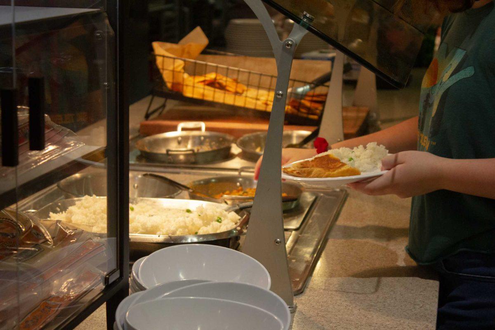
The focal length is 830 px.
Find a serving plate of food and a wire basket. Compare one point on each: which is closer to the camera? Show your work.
Serving plate of food: at (337, 167), depth ≈ 163.3 cm
Wire basket: at (233, 88), depth ≈ 269.5 cm
Compare the depths: 163.3 < 269.5
Closer: serving plate of food
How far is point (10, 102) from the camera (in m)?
1.086
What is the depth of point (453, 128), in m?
1.579
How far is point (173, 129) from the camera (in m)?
2.648
